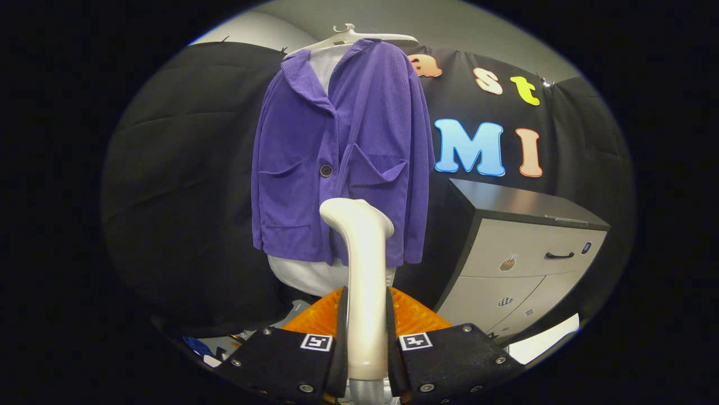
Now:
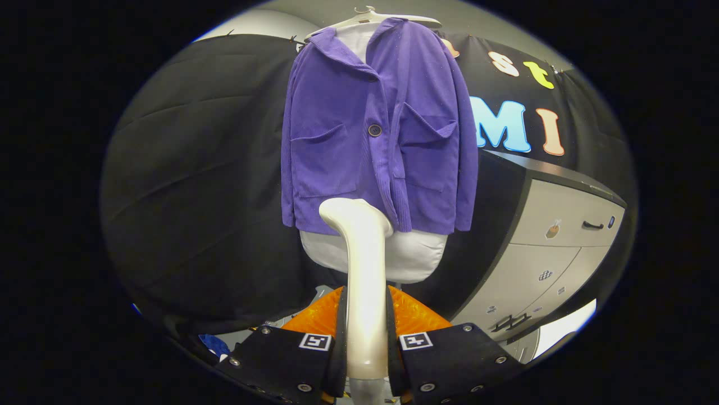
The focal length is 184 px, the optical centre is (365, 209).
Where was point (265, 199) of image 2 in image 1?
[242, 216]
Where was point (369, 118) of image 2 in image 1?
[321, 158]
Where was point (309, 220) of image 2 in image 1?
[274, 246]
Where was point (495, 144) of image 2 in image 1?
[468, 168]
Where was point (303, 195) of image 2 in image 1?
[268, 224]
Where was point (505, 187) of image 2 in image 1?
[458, 221]
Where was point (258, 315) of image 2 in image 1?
[236, 324]
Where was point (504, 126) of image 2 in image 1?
[479, 150]
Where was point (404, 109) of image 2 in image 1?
[353, 151]
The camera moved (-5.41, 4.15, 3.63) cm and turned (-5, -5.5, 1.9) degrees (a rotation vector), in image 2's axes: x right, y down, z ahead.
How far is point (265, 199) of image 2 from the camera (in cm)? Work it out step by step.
In image 1: (242, 216)
Lens distortion: too large to triangulate
Depth by eye ≈ 81.7 cm
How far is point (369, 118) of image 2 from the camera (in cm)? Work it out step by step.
In image 1: (321, 158)
Lens distortion: too large to triangulate
Depth by eye ≈ 25.9 cm
